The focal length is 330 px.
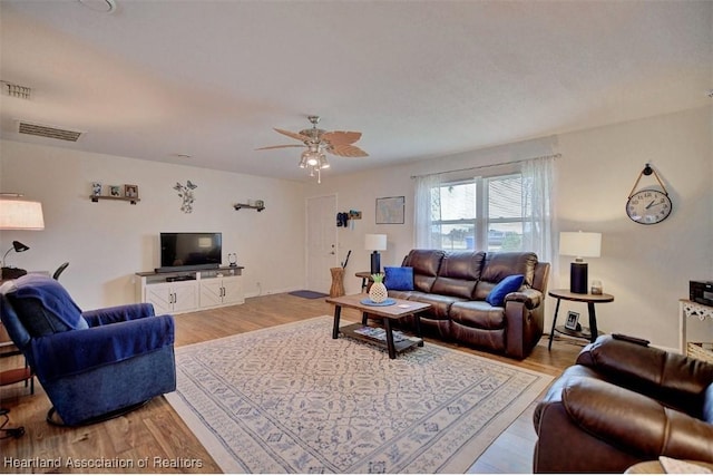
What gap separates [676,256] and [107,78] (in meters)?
5.30

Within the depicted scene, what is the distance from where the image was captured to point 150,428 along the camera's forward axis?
207 centimetres

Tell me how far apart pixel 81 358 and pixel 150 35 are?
79.9 inches

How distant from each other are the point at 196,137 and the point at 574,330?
494cm

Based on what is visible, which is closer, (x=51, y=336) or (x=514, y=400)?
(x=51, y=336)

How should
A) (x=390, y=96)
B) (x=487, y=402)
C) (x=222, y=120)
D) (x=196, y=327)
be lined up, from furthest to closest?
(x=196, y=327)
(x=222, y=120)
(x=390, y=96)
(x=487, y=402)

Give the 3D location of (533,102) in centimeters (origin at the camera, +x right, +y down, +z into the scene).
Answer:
(159, -122, 294)

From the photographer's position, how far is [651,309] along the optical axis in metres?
3.38

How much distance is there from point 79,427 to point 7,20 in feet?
7.95

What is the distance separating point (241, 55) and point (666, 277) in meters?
4.36

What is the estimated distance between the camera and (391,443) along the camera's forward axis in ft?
6.28

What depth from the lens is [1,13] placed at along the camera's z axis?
5.75ft

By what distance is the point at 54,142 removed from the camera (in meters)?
4.15

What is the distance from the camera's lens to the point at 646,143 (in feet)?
11.1

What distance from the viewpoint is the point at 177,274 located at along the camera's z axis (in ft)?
17.5

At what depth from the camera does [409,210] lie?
5.47 m

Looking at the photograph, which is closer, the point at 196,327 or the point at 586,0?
the point at 586,0

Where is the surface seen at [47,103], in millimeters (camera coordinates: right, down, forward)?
(-2750, -1199, 2908)

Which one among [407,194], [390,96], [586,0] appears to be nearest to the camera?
[586,0]

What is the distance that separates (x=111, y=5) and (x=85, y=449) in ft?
7.89

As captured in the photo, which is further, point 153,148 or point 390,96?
point 153,148

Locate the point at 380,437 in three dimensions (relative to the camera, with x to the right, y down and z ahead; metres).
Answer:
(0.14, 1.20, 1.96)

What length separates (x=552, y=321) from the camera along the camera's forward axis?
406 centimetres
